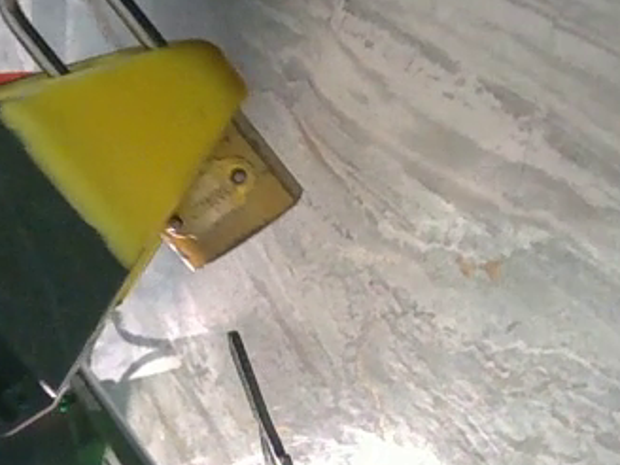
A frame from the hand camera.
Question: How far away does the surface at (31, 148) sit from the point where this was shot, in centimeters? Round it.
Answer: 11 cm.

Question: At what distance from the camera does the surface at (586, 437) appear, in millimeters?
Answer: 131 mm.

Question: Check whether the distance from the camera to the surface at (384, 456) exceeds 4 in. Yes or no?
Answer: Yes.

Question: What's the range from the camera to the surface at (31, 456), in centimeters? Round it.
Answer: 39 cm.

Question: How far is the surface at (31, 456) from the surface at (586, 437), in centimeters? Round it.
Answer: 33 cm.

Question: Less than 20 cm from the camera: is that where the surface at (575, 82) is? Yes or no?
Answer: Yes.

